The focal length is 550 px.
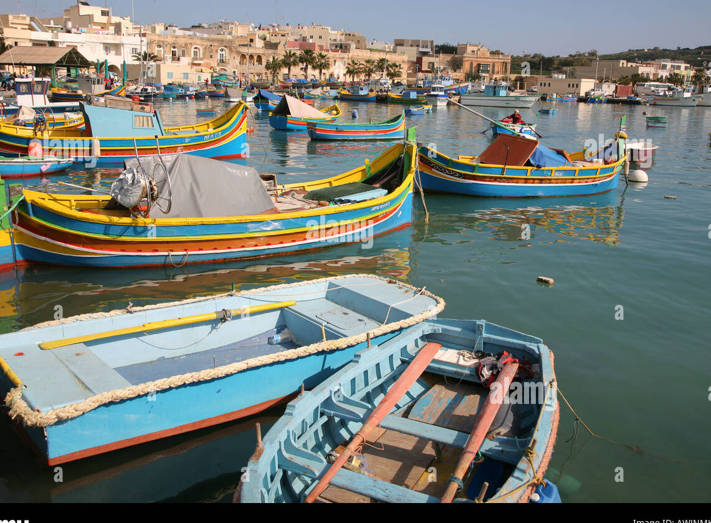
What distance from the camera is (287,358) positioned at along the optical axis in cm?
701

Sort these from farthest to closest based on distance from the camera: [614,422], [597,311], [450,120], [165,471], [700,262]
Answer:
[450,120], [700,262], [597,311], [614,422], [165,471]

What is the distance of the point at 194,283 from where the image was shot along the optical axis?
1195 centimetres

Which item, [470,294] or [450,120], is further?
[450,120]

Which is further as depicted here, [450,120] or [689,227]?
[450,120]

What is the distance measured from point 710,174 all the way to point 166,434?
30326 millimetres

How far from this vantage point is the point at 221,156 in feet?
86.6

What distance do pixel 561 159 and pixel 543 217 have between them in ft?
12.9

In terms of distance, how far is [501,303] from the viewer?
11.3m

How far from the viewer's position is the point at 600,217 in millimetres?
19361

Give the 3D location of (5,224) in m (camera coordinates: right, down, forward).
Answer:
(-7.50, -0.79, 11.69)

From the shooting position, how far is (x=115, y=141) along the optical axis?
2398cm

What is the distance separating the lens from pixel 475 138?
43156 millimetres

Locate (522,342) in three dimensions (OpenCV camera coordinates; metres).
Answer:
(2.26, 1.10, 7.58)

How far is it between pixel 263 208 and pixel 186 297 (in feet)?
11.1

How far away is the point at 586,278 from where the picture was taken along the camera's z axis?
42.5 feet

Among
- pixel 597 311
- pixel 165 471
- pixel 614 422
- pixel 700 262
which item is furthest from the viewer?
pixel 700 262

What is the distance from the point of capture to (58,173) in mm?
23420

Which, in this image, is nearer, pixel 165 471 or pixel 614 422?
pixel 165 471

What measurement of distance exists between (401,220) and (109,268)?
8183mm

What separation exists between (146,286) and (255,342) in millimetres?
4476
